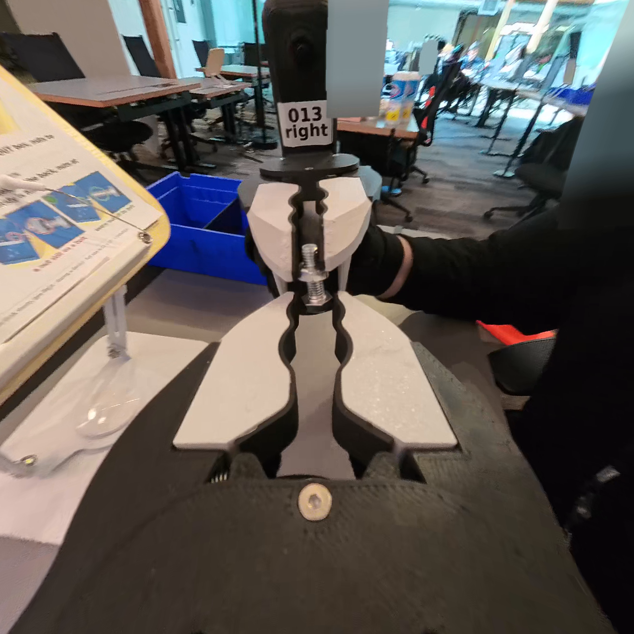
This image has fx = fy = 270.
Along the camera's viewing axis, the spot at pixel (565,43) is 3101 millimetres out.
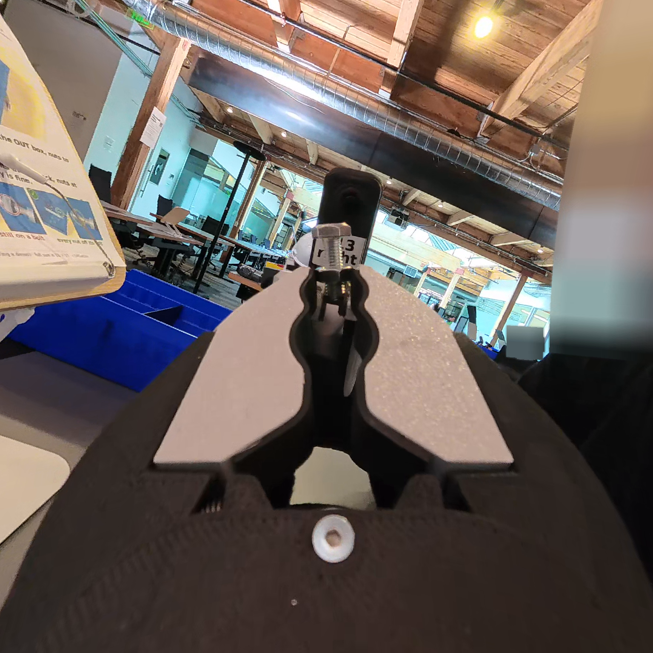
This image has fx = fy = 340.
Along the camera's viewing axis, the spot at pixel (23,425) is 334 millimetres out.
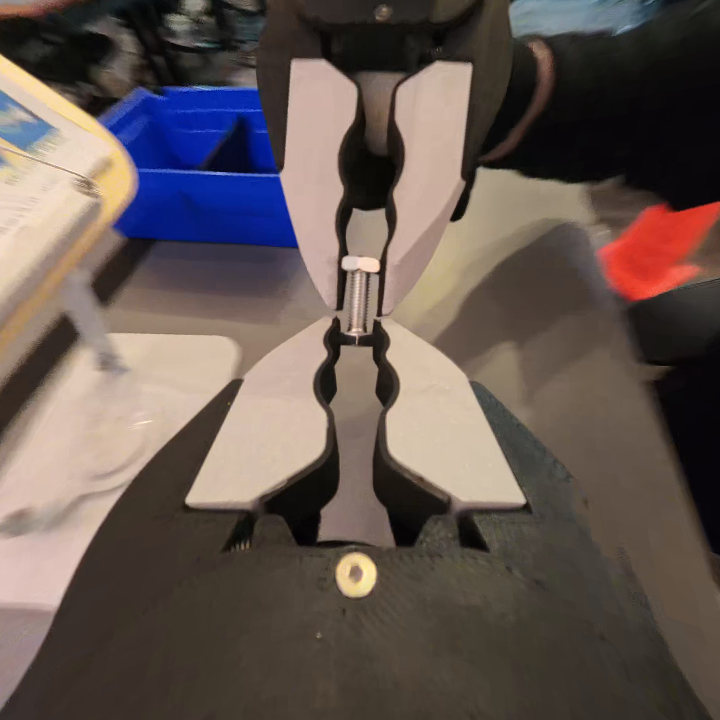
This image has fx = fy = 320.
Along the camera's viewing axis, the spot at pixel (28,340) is 349 millimetres out.
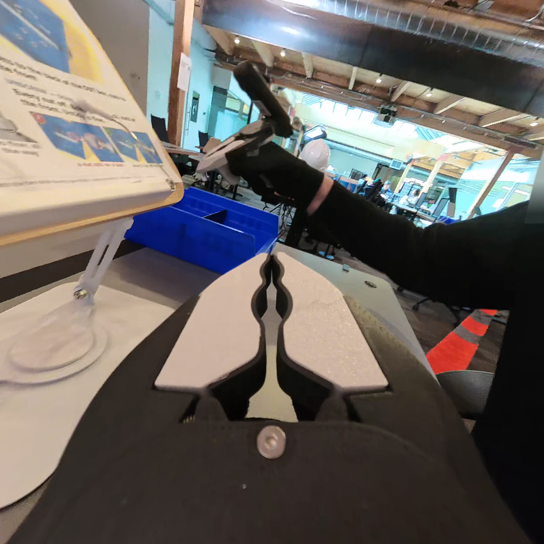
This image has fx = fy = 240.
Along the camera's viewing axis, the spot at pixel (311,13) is 3285 millimetres out.
